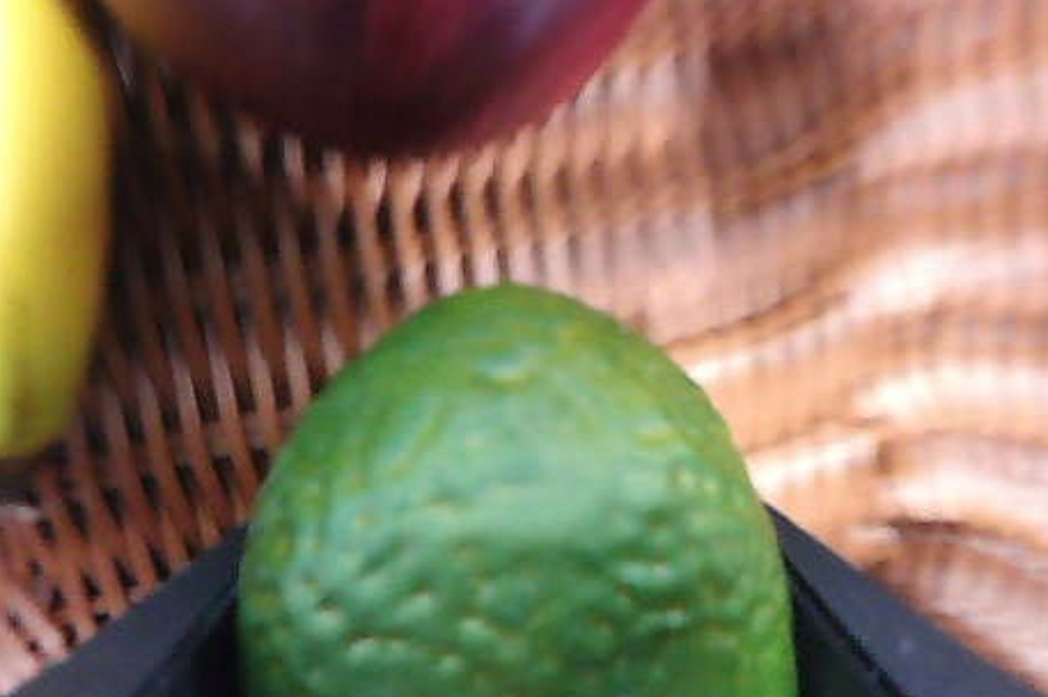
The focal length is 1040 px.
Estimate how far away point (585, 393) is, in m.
0.087
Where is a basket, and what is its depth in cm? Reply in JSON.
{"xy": [897, 166], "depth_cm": 15.2}
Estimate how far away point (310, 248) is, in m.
0.157
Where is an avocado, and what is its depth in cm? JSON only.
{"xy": [514, 590], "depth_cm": 7.9}
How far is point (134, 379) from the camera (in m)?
0.157
